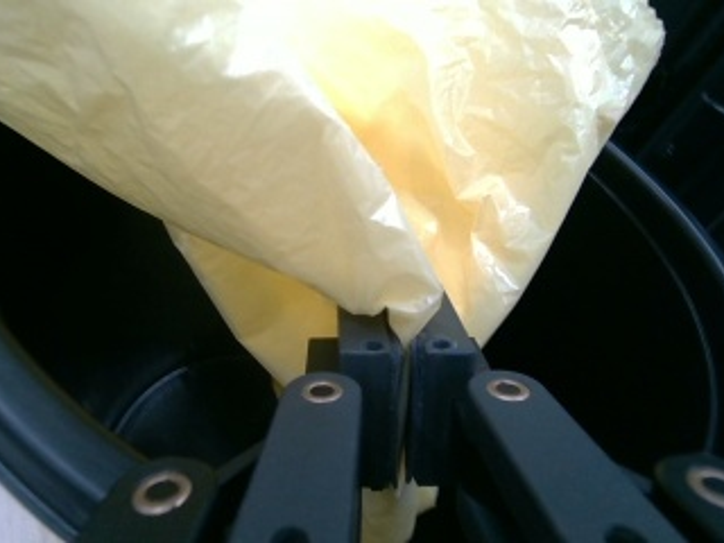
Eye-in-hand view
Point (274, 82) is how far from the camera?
Approx. 7.9 centimeters.
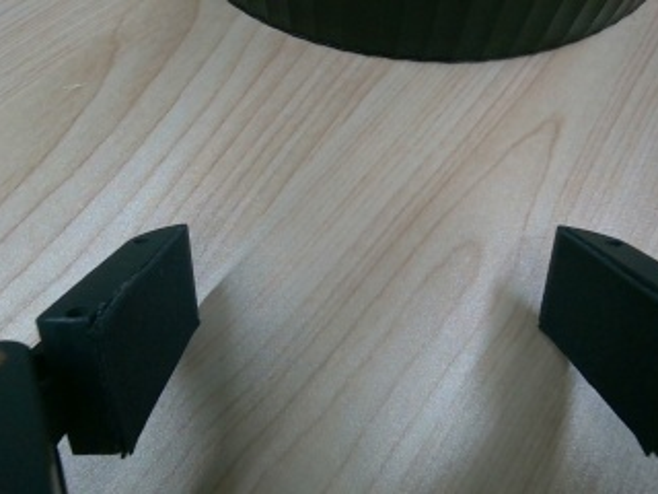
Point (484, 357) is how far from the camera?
Approx. 9.9 centimeters.
